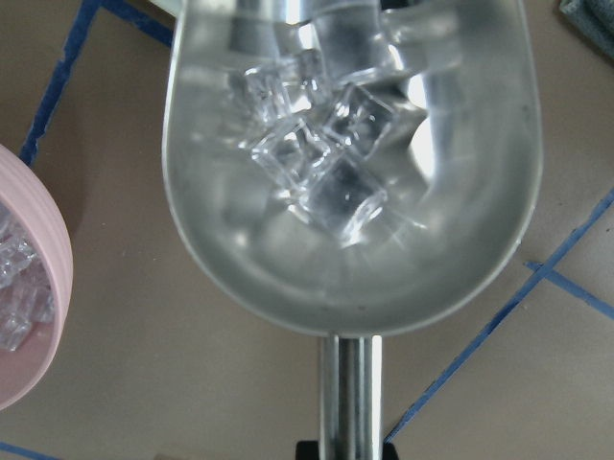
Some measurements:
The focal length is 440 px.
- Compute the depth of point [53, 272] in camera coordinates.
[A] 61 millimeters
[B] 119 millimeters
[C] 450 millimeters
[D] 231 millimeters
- [D] 231 millimeters
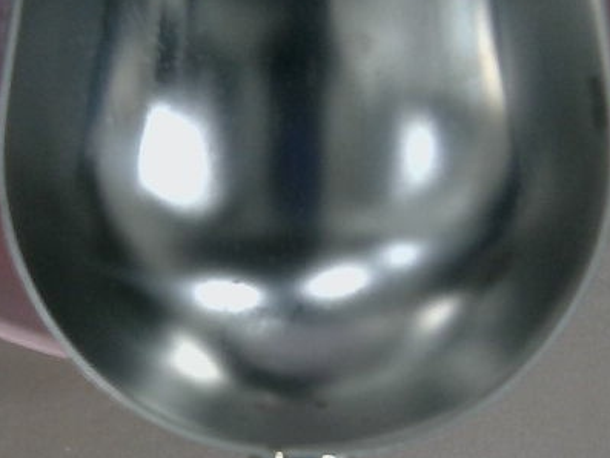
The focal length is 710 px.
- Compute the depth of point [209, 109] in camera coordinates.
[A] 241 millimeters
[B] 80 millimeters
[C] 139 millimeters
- [C] 139 millimeters
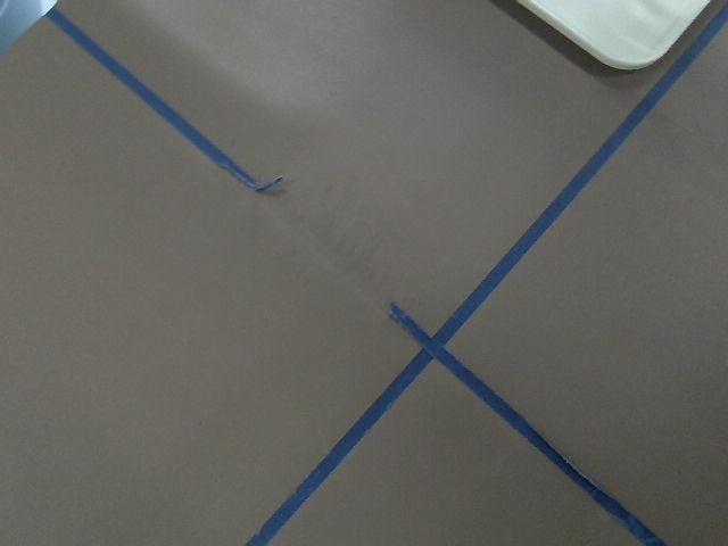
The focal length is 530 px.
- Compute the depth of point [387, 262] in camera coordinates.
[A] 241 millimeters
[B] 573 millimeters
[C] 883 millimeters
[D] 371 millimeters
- [D] 371 millimeters
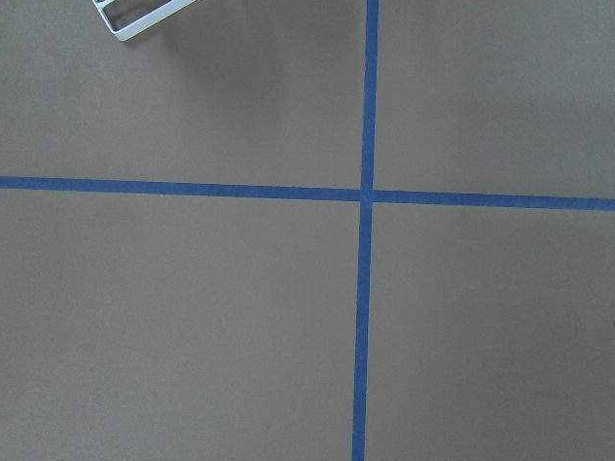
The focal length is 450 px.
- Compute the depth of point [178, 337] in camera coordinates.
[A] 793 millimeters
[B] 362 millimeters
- [B] 362 millimeters
